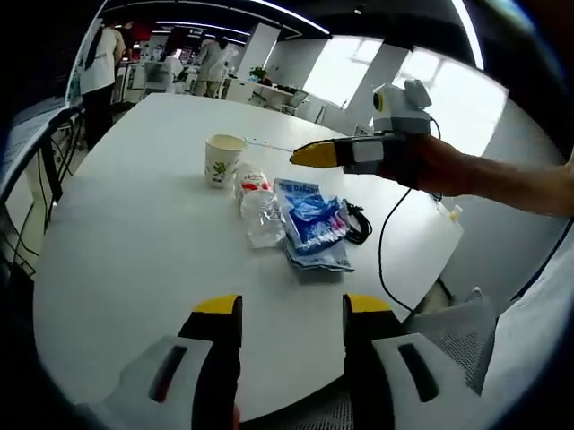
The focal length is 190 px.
### The spot at pixel <178, 328> is how far from the camera in cm?
14.0

### In the actual world, the spot at pixel <252, 113> is how far from the spot at pixel <140, 290> in cm?
88.6

### So how far away from us is the spot at pixel <252, 113> in this picture in cm?
81.9

### What's the difference between how far the spot at pixel <267, 66> is and how far the spot at pixel <222, 250> is from the camera in cm?
421.5

### Guess how far the spot at pixel <178, 246> is from the lens. I need it in cm.
20.9

### From the spot at pixel <267, 66>, how far is the spot at pixel <178, 246> in cm?
622.1

### How far back from the lens is the spot at pixel <439, 282> in cm?
173.0

### How much distance lies between the spot at pixel <178, 328> and the spot at pixel <439, 282>, point to point in cm?
263.9

